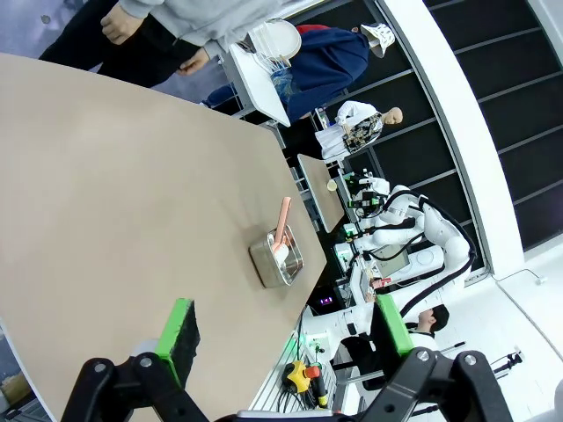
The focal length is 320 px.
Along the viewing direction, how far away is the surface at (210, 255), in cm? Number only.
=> 55.2
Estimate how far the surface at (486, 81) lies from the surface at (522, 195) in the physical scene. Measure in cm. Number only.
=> 170.2
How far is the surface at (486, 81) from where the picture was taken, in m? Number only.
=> 3.552
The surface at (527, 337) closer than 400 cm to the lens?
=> yes
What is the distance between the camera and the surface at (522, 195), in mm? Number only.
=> 3642
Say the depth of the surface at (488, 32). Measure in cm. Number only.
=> 336.4
